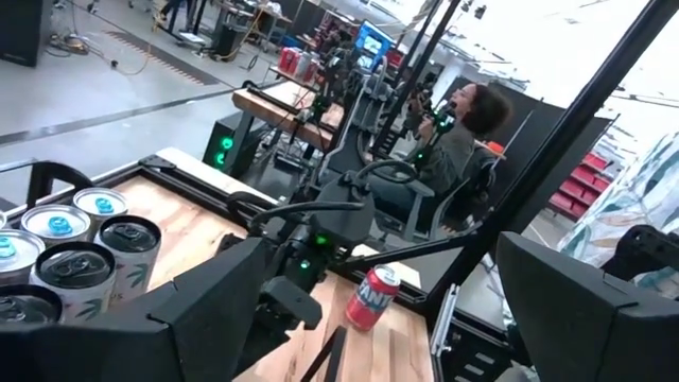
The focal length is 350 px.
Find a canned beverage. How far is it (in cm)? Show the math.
Pixel: (373, 296)
Endpoints: (353, 324), (392, 270)
Apparent span = √((392 - 353)² + (324 - 270)²) = 67 px
True span ≈ 12.8 cm
Depth = focal length × true span / apparent span = 350 × 12.8 / 67 = 66.9 cm
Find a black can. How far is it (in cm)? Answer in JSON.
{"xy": [32, 306], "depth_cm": 23.8}
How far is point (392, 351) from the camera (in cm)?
65.3
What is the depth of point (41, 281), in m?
0.255
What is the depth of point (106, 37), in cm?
410.9
